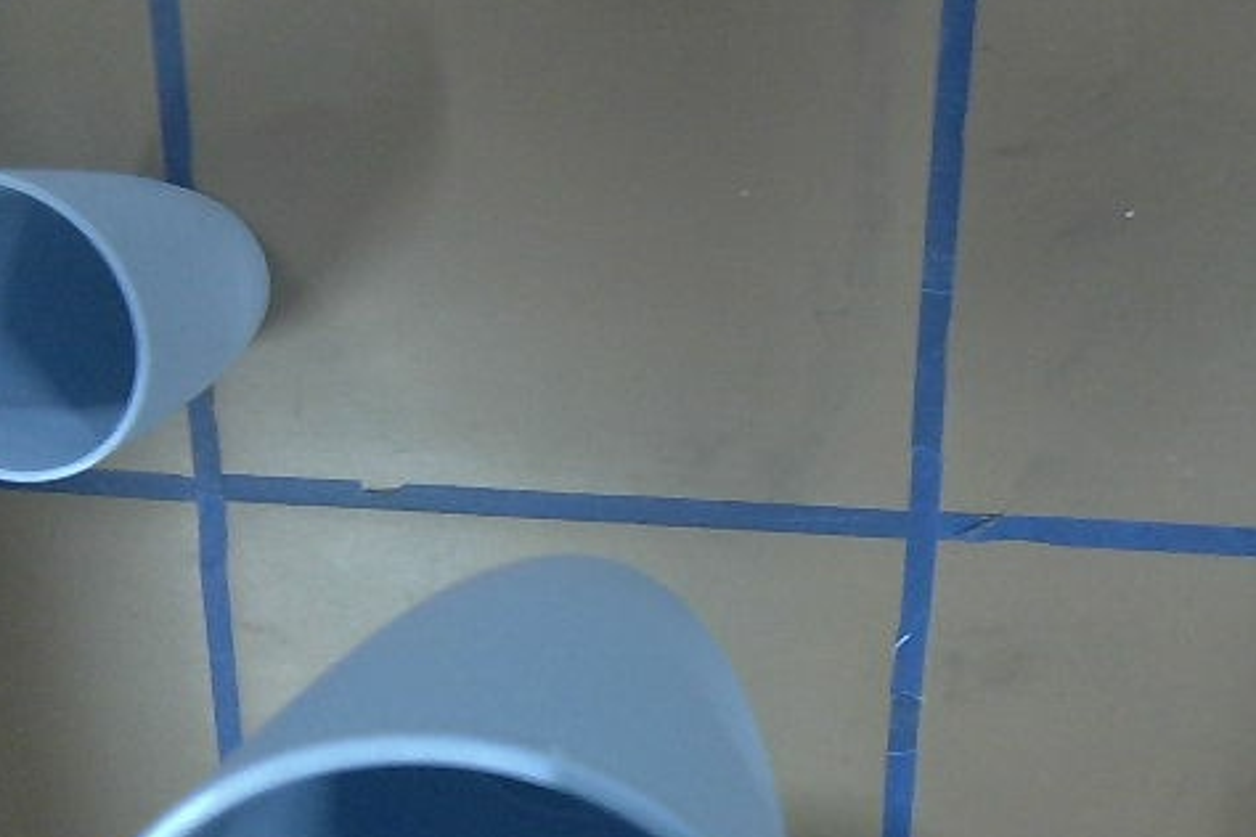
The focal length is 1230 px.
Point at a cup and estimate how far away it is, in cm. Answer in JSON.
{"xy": [38, 311], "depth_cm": 37.5}
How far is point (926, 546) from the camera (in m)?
0.406
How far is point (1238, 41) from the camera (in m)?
0.351
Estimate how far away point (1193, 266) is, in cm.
37.1
